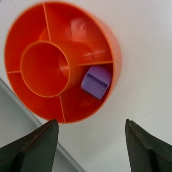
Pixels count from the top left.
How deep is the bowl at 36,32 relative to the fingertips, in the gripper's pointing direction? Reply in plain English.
The approach-axis offset between the TCP and the bowl at 36,32 is 15.1 centimeters.
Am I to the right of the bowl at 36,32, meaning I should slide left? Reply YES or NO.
YES.
